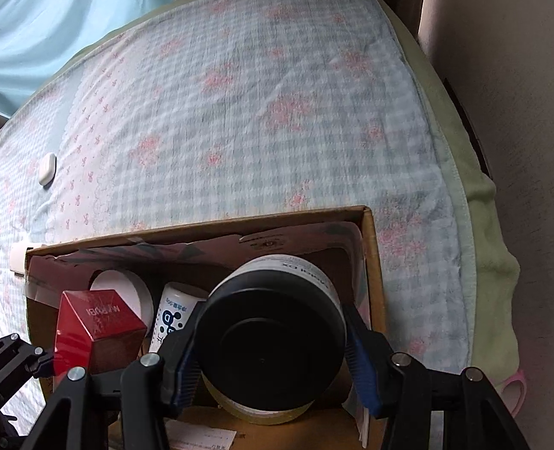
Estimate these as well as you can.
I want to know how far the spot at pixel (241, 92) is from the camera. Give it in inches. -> Approx. 10.6 inches.
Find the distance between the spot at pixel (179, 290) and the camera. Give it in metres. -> Approx. 0.189 metres.
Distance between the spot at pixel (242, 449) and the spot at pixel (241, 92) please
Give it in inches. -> Approx. 13.2 inches.
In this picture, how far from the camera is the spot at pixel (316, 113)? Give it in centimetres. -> Approx. 24.5 centimetres.
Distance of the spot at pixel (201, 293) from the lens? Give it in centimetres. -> Approx. 21.0 centimetres.
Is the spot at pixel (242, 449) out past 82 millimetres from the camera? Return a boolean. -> True
